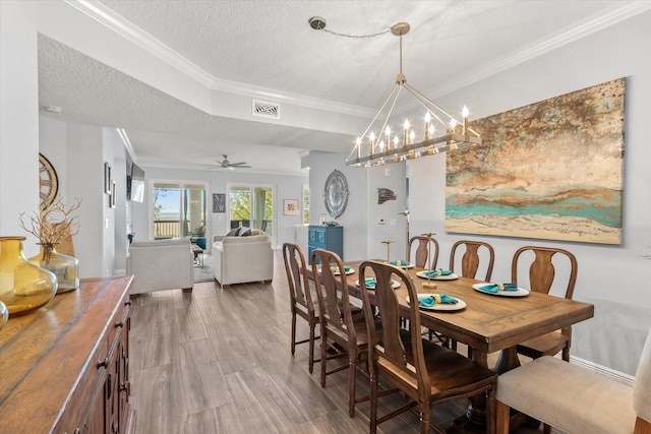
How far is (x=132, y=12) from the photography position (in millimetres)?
2291

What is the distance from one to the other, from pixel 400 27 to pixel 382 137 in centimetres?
213

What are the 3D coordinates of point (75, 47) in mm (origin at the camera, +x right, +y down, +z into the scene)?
(-1695, -1153, 2131)

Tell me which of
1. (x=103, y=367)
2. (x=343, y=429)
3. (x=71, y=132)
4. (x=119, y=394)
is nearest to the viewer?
(x=103, y=367)

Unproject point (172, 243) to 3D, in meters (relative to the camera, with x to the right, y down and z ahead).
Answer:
(-2.33, 0.40, 4.79)

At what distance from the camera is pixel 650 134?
2215 millimetres

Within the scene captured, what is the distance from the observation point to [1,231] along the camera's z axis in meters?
1.36

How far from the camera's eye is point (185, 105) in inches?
125

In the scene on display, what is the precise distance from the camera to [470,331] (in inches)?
57.1

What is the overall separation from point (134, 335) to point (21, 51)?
2649 mm

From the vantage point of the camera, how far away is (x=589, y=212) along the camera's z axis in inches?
97.7

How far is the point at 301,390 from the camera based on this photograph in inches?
89.5

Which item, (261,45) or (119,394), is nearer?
(119,394)

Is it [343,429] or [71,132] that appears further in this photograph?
[71,132]

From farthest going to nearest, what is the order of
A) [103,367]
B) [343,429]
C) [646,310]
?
[646,310], [343,429], [103,367]

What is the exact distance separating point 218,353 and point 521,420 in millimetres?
2369

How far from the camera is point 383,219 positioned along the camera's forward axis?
5484 millimetres

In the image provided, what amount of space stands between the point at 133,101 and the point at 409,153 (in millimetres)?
2631

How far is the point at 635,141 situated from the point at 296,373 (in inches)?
121

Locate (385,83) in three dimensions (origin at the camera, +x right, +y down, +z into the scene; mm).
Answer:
(679, -1520, 3582)

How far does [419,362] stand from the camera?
146cm

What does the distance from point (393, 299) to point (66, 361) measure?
1251 mm

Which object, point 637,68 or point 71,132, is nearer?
point 637,68
